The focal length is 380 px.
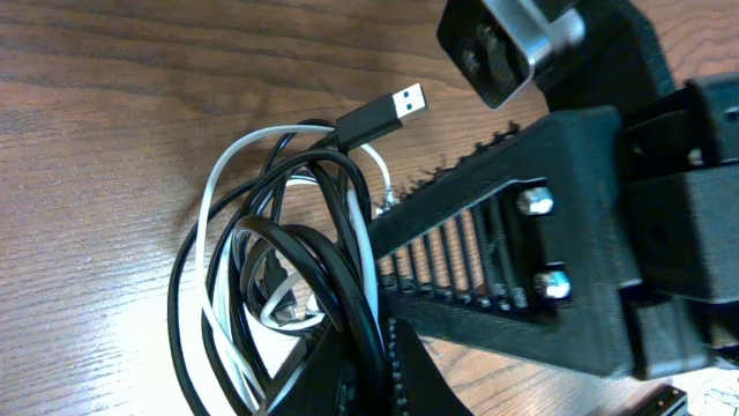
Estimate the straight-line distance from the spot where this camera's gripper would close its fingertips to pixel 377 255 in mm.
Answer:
22

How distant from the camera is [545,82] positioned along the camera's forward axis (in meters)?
0.127

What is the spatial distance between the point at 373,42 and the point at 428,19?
0.169ft

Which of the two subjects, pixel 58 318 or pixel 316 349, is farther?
pixel 58 318

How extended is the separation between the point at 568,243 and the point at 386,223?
4.4 centimetres

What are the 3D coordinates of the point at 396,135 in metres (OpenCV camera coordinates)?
(0.017, -0.051, 0.264)

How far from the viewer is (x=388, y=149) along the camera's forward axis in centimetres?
26.2

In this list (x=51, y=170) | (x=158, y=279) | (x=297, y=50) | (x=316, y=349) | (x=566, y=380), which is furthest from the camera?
(x=566, y=380)

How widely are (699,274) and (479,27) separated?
3.67 inches

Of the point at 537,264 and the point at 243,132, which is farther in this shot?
the point at 243,132

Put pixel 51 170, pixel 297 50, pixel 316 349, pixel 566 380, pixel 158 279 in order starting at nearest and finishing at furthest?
pixel 316 349 < pixel 51 170 < pixel 158 279 < pixel 297 50 < pixel 566 380

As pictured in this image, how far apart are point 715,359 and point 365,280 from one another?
0.077 meters

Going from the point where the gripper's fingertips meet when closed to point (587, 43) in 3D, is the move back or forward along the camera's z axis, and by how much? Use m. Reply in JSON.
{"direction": "forward", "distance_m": 0.017}

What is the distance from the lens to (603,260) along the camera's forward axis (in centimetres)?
8.2

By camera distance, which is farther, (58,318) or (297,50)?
(297,50)

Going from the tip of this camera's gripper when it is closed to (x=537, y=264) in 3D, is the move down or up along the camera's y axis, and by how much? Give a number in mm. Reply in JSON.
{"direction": "up", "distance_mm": 20}

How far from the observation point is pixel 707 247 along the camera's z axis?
0.230 feet

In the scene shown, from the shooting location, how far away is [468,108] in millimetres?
293

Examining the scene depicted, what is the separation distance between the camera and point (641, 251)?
0.084 m

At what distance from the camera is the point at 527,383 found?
1.165 ft

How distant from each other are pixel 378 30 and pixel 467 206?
199 millimetres

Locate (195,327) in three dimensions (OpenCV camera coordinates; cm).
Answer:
(-10.0, 6.7, 21.1)

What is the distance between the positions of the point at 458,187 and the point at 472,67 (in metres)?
0.067

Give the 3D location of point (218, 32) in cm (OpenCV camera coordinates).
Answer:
(-8.5, -9.7, 20.5)

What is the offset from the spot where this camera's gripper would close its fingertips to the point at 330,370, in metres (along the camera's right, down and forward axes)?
(-0.006, -0.005, -0.029)

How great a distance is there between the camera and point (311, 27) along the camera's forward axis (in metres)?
0.230

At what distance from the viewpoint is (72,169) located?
0.589ft
